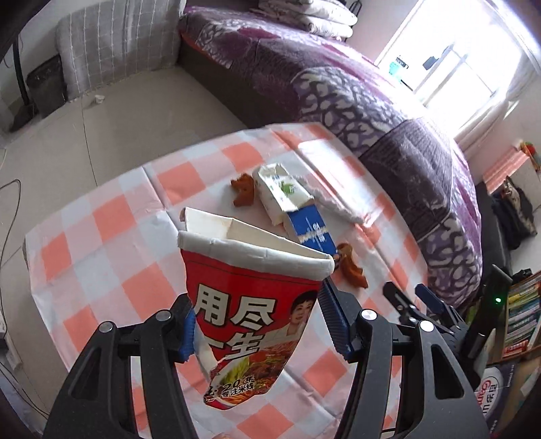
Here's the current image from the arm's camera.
Q1. depth of the white-and-green carton at <282, 191>
Use millimetres.
A1. 290 millimetres

Q2. Who is nearer to the camera, the crushed red paper noodle cup at <252, 297> or the blue snack box at <313, 231>?
A2. The crushed red paper noodle cup

Q3. Give the depth of the spot at <418, 122> relative to the camera. Use millimetres.
A3. 606 millimetres

Q4. is the camera less than 700 millimetres away from the torn white strip at <334, 206>
A4. Yes

Q5. Let me know how far beyond the spot at <305, 397> the spot at <404, 73> sits along the viewing direction. Use millimetres.
A5. 2581 millimetres

